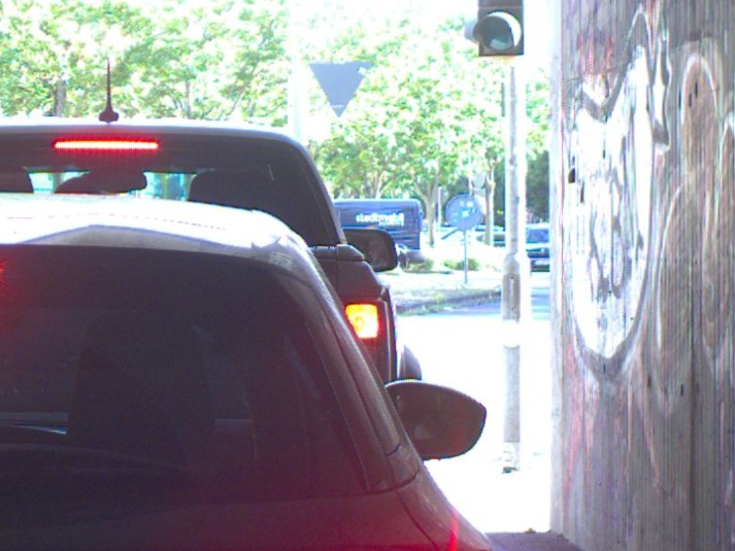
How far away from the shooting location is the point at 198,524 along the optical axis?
4.48 metres

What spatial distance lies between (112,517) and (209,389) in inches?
13.0

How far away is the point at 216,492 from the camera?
4494 mm

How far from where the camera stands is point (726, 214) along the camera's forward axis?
11800mm

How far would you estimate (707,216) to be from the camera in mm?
12326

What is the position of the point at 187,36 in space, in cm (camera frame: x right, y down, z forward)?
(-398, -526, 7797)

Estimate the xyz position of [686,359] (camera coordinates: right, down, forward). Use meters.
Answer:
(1.14, 0.30, 12.76)

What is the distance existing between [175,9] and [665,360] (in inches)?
2599

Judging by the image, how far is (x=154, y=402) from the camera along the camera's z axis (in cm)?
470

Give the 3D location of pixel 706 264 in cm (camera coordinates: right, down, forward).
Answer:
(118, -4, 1231)

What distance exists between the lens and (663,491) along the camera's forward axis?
1331 cm

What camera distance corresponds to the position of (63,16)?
66.4 meters

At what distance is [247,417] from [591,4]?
11211 millimetres

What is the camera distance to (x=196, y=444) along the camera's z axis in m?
4.54

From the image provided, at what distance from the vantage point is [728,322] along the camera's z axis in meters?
11.9
